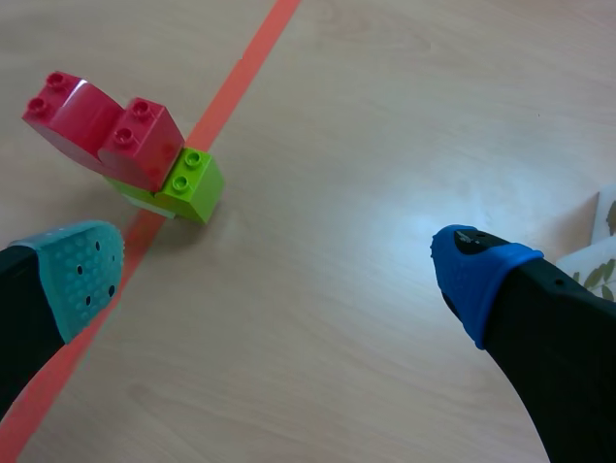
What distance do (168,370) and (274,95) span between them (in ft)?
0.722

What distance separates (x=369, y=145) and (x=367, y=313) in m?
0.128

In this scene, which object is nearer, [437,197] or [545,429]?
[545,429]

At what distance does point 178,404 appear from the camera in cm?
23.8

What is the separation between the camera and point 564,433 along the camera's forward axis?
0.067 metres

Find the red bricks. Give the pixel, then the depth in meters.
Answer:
(99, 122), 0.196 meters

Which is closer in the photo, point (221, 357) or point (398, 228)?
point (221, 357)

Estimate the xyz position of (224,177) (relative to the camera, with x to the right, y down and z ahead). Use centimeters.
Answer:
(-6.3, -4.1, 28.7)

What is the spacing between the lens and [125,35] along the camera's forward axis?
33.4 cm

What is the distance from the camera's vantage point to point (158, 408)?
0.779 ft

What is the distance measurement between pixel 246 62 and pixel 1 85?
0.207m

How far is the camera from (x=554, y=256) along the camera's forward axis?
0.860ft

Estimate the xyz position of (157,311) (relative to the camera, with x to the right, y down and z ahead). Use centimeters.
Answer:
(-10.1, 5.4, 25.7)

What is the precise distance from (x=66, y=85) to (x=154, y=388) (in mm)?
182

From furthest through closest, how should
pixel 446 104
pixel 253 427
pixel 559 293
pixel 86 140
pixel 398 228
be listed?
pixel 446 104 → pixel 398 228 → pixel 253 427 → pixel 86 140 → pixel 559 293

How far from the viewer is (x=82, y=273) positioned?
92mm

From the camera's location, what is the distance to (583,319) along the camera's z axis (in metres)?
0.061

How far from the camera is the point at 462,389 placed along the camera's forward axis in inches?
9.30
